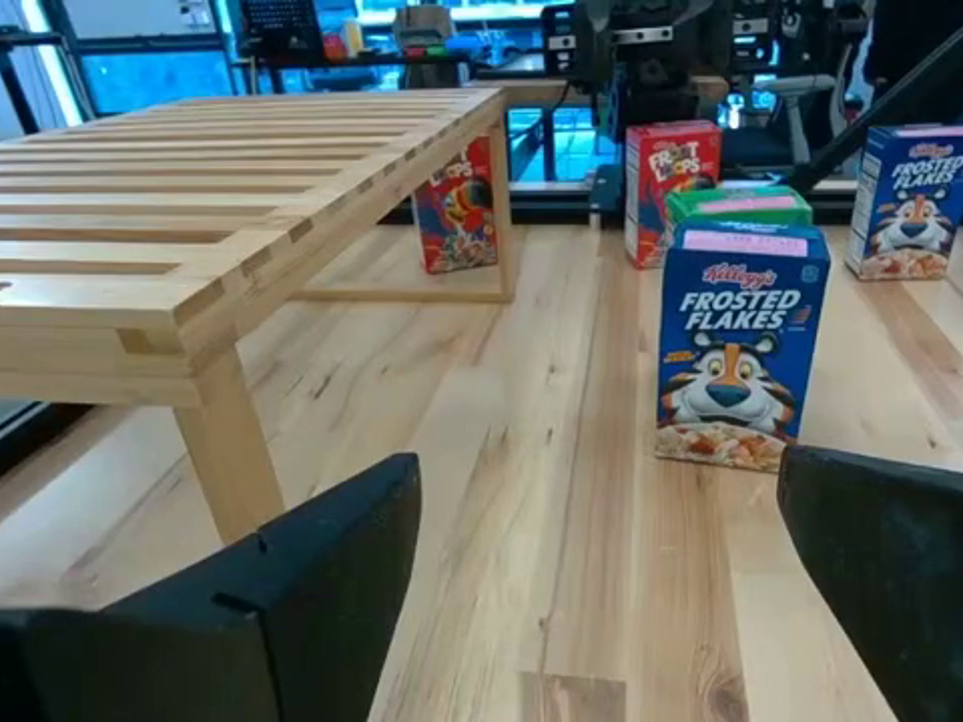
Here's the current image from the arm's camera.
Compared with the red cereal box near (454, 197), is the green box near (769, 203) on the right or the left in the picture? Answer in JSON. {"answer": "right"}
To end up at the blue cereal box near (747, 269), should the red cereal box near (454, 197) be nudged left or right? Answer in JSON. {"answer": "right"}
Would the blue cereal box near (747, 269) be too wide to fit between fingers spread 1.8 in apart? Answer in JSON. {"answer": true}
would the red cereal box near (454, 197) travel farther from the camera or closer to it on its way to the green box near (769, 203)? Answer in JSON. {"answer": "closer"}
